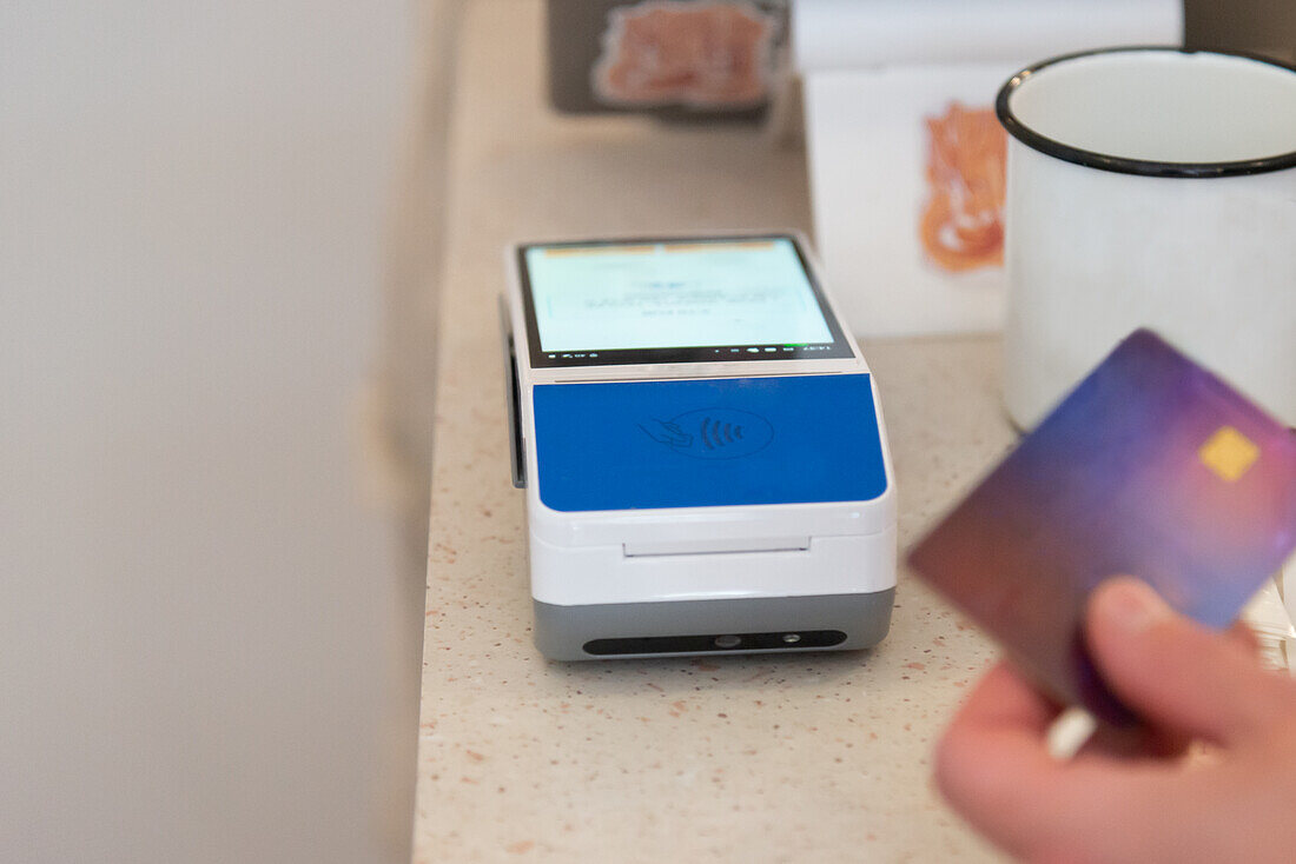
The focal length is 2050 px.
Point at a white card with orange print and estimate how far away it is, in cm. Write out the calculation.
Location: (911, 194)
Opposite edges: (896, 67), (924, 332)
Size in pixels = sqrt((924 - 896)^2 + (332 - 67)^2) = 266 px
True size: about 8.3 cm
Depth = focal length * true size / size in pixels = 2050 * 8.3 / 266 = 64.0 cm
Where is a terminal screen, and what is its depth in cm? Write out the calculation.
Location: (674, 304)
Opposite edges: (527, 298), (827, 306)
Size in pixels = sqrt((827 - 527)^2 + (306 - 298)^2) = 300 px
True size: about 8.2 cm
Depth = focal length * true size / size in pixels = 2050 * 8.2 / 300 = 56.0 cm
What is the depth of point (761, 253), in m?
0.589
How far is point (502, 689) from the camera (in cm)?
49.5
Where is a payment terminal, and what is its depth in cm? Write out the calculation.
Location: (696, 451)
Opposite edges: (595, 241), (789, 649)
Size in pixels = sqrt((789 - 595)^2 + (649 - 241)^2) = 452 px
True size: about 10.8 cm
Depth = focal length * true size / size in pixels = 2050 * 10.8 / 452 = 49.0 cm
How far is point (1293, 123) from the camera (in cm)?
54.6
